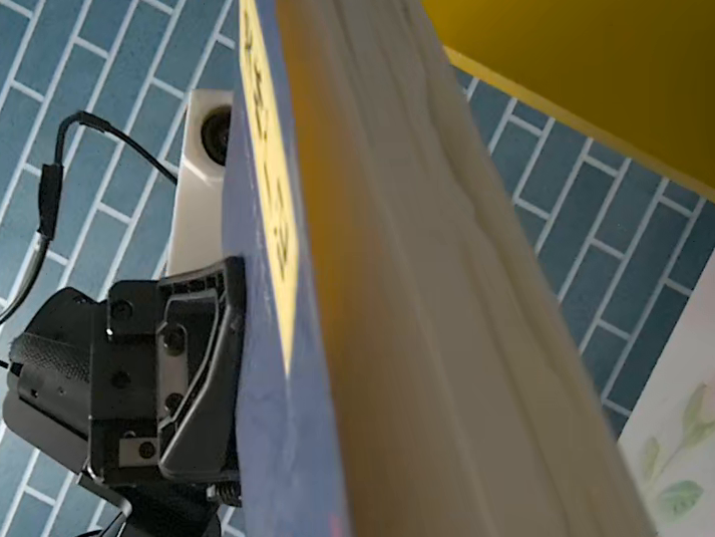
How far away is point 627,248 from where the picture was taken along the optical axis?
0.674 meters

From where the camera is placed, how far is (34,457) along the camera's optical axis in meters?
0.664

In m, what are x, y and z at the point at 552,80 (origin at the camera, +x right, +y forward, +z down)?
(0.067, 0.245, -0.059)

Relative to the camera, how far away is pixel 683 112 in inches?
9.68

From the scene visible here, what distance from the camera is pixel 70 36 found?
66.8 cm

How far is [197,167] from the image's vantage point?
25.0 centimetres

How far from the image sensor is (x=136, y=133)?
0.668 meters

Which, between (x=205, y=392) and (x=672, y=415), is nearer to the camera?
(x=205, y=392)

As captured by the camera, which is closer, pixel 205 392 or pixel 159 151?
pixel 205 392

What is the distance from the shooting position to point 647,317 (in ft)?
2.210

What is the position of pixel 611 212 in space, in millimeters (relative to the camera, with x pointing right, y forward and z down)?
(243, 674, -46)

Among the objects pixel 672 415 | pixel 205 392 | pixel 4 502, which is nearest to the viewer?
pixel 205 392

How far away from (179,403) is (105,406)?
3.3 cm

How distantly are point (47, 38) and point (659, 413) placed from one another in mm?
645

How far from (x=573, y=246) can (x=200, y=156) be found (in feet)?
1.643

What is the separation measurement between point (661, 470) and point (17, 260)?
61.0 cm

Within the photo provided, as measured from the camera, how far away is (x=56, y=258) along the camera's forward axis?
2.181 feet
